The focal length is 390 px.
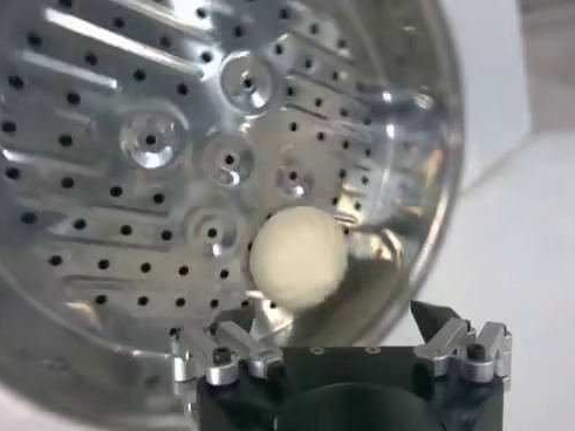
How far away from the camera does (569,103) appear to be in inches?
27.78

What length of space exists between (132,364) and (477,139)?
1.866 ft

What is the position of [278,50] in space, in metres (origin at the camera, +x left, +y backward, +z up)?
(0.006, -0.264, 0.111)

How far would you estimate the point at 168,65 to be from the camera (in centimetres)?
23.5

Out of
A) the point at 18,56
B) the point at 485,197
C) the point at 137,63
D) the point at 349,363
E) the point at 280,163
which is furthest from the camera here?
the point at 485,197

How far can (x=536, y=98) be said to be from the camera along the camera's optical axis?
759 millimetres

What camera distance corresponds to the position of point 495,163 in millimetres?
631

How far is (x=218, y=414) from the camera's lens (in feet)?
0.44

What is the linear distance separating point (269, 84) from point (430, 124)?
0.396 ft

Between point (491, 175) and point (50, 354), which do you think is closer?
point (50, 354)

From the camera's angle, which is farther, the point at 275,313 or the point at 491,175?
the point at 491,175

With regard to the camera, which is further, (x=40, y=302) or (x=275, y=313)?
(x=275, y=313)

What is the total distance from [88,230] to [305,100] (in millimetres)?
165

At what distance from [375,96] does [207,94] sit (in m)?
0.14

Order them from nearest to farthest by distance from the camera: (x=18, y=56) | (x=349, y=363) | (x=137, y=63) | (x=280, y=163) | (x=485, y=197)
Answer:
(x=349, y=363) < (x=18, y=56) < (x=137, y=63) < (x=280, y=163) < (x=485, y=197)

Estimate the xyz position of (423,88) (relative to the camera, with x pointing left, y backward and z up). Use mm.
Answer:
(-99, -275, 93)

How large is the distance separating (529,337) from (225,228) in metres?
0.34

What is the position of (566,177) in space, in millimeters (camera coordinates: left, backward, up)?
(-422, -550, 58)

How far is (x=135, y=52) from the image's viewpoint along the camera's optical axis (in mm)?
226

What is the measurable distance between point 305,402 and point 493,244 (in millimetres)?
469

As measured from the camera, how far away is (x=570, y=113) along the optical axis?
0.68 m

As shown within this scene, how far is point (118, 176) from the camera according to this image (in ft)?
0.77

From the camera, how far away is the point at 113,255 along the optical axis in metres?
0.24
